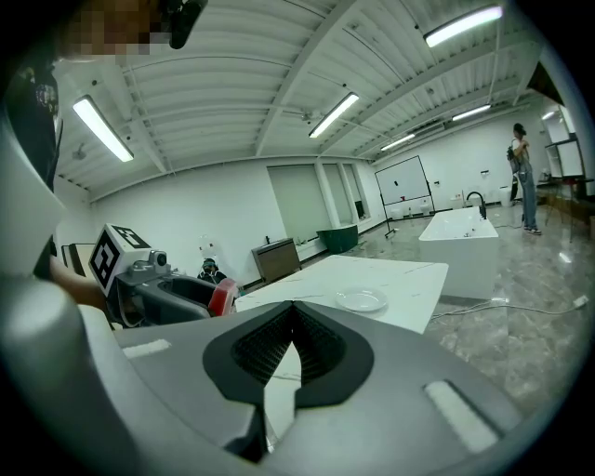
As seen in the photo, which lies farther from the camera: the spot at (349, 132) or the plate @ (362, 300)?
The spot at (349, 132).
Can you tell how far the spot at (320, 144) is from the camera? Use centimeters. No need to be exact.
Approx. 358 cm.
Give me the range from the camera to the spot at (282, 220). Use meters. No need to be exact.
Approx. 3.35 m.
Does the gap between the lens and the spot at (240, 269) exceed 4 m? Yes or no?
No.
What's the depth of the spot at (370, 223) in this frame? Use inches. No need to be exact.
Approx. 185 in.
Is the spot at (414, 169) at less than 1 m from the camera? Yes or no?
No.
